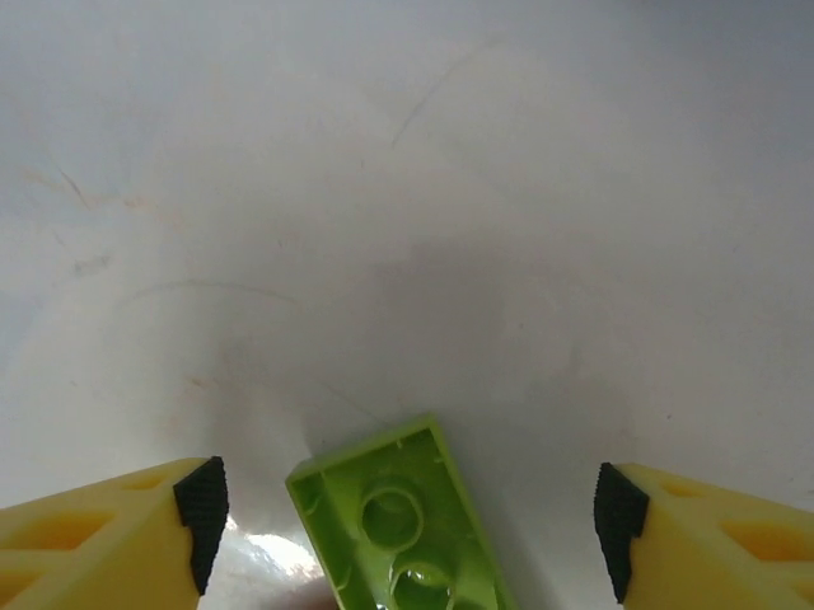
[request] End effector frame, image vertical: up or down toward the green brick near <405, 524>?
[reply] Down
